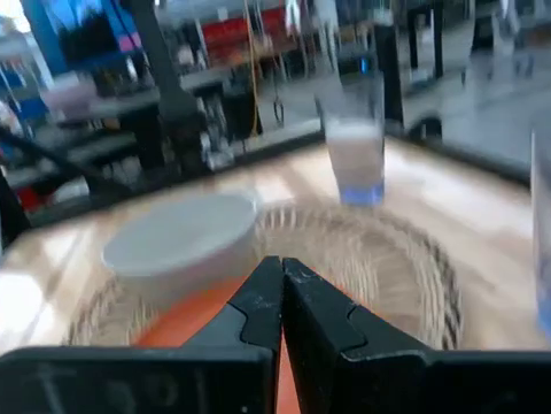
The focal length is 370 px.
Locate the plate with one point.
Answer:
[185, 328]

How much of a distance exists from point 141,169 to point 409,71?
4692 mm

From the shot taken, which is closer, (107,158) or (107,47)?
(107,158)

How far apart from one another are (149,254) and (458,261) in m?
0.330

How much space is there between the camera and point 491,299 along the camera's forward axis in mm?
302

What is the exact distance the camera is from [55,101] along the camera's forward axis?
1.382 m

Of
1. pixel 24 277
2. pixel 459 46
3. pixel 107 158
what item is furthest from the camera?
pixel 459 46

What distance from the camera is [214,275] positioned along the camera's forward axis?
1.130ft

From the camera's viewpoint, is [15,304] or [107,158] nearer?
[15,304]

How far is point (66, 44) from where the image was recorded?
1.461 metres

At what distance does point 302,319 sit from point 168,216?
0.410 meters

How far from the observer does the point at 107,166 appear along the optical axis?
1.087 metres

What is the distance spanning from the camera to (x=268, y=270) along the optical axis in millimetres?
93

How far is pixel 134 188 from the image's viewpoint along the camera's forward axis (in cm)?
74.2

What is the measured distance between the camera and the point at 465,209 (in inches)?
16.94

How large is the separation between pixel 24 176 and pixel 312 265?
35.35 inches

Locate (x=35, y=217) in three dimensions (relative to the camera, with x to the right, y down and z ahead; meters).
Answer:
(-0.503, 0.023, 0.737)

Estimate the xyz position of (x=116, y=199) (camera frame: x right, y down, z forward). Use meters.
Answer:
(-0.327, -0.015, 0.741)
